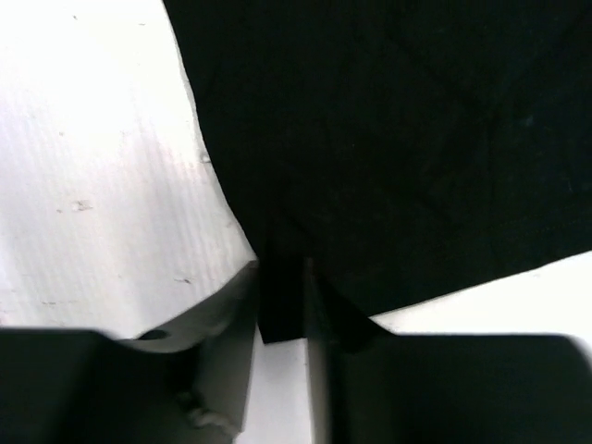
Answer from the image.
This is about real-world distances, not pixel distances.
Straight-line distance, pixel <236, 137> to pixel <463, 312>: 116 mm.
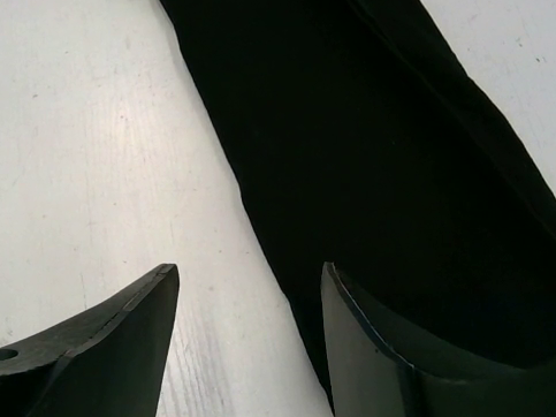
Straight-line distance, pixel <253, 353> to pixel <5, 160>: 224 mm.
